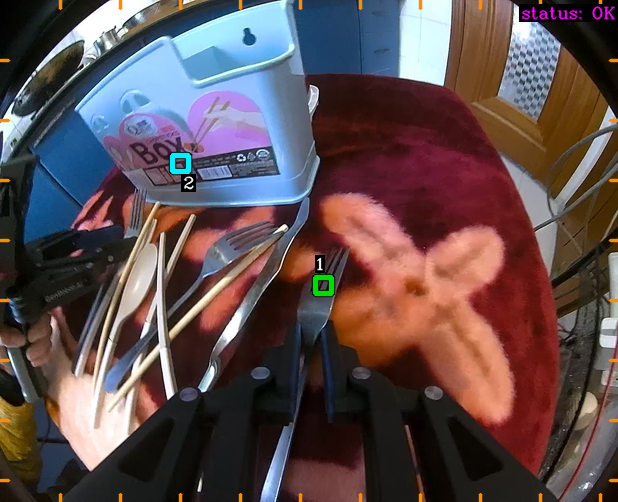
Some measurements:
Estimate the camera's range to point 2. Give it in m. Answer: About 0.146m
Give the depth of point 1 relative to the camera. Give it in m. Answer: About 0.131m
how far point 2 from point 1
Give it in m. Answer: About 0.137m
